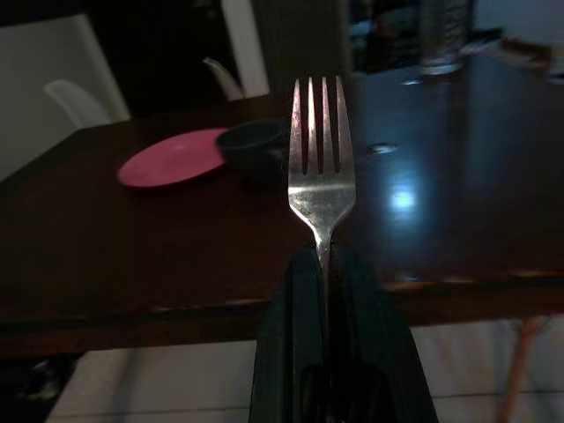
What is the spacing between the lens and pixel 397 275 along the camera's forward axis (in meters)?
0.284

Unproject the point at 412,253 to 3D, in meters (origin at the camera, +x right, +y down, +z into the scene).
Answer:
(0.111, 0.040, 0.301)

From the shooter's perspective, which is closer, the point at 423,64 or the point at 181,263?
the point at 181,263

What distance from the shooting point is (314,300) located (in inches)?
3.08

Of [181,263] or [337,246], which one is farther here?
[181,263]

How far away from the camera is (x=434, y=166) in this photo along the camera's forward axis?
0.416m

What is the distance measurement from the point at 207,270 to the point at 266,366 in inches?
11.00

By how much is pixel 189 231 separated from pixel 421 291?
9.86 inches

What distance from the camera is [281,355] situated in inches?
2.72

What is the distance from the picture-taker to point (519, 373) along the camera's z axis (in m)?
0.751

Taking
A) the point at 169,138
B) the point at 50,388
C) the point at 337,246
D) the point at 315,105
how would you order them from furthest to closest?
the point at 50,388 > the point at 169,138 > the point at 315,105 > the point at 337,246

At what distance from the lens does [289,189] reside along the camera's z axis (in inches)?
4.73

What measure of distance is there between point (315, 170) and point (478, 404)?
3.236ft

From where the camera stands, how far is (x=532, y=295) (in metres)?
0.279

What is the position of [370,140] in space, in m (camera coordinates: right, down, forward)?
(0.129, -0.094, 0.515)

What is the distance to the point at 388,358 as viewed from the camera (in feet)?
0.224

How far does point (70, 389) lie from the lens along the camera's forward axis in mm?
1127

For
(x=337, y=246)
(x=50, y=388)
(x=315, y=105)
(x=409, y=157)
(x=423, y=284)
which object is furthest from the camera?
(x=50, y=388)

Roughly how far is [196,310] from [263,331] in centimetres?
24.3

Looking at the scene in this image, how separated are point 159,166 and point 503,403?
2.909 ft

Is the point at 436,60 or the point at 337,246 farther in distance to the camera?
the point at 436,60

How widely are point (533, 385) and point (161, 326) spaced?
0.951m

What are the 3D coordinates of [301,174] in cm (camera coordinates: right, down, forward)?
(0.7, -1.1, 12.3)
